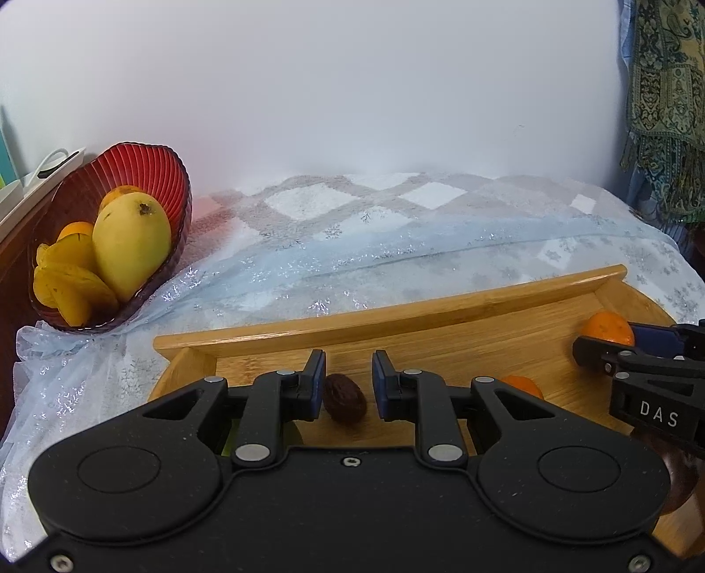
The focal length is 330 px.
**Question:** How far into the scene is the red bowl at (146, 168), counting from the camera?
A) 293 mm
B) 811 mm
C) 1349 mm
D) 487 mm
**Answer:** A

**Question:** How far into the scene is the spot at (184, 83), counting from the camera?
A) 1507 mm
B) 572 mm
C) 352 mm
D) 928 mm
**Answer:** C

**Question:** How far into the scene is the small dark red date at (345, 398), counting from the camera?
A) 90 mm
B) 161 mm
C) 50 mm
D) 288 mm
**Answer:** B

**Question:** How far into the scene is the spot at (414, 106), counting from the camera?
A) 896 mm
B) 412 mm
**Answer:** B

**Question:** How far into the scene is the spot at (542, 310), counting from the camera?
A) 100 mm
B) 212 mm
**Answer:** B

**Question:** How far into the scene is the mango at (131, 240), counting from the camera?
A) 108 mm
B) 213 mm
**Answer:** B

